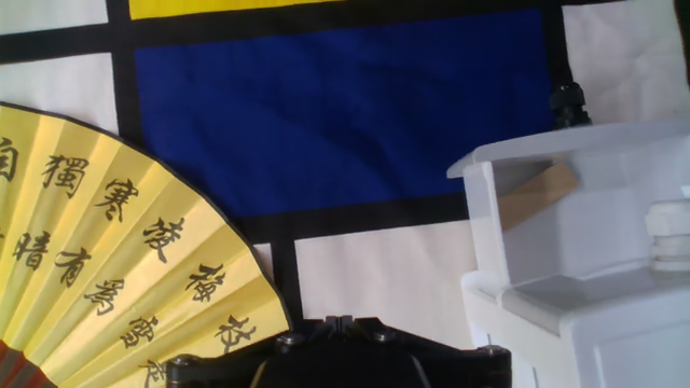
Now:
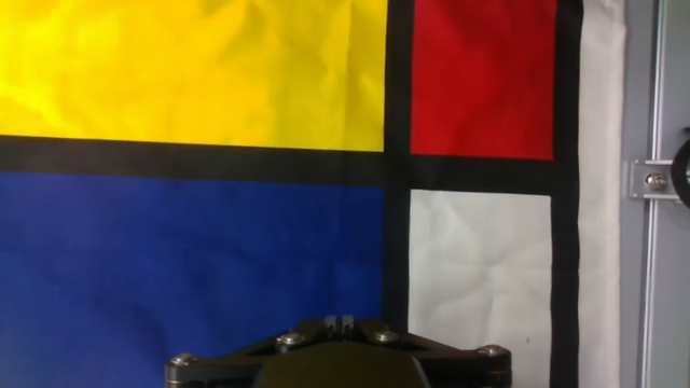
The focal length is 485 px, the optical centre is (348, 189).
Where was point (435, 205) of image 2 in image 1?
[583, 16]
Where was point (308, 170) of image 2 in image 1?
[475, 3]
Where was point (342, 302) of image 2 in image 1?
[521, 106]
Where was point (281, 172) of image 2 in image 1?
[454, 9]
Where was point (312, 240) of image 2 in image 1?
[488, 60]
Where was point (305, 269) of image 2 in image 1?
[487, 85]
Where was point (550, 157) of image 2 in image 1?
out of view
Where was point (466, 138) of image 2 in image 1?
out of view
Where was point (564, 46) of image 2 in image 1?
out of view
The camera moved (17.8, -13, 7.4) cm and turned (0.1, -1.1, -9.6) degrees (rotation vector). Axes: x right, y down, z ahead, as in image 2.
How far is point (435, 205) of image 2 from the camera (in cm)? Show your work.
Match in image 1: (583, 16)
Lens distortion: small
Corrected for the turn = (583, 16) rotated by (-0.1, 1.1, 9.6) degrees = (620, 58)
Disparity in x = 620 - 435 = 185 px
Pixels from centre = 620 - 348 = 272 px
Depth = (focal length × move right - pixels from centre × move ahead) / disparity = (485 × 17.8 - 272 × 7.4) / 185 = (8633 - 2012.8) / 185 = 6620.2 / 185 = 35.8 cm
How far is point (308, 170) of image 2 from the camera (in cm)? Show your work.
Match in image 1: (475, 3)
Lens distortion: small
Corrected for the turn = (475, 3) rotated by (-0.1, 1.1, 9.6) degrees = (514, 28)
Disparity in x = 514 - 308 = 206 px
Pixels from centre = 514 - 348 = 166 px
Depth = (focal length × move right - pixels from centre × move ahead) / disparity = (485 × 17.8 - 166 × 7.4) / 206 = (8633 - 1228.4) / 206 = 7404.6 / 206 = 35.9 cm
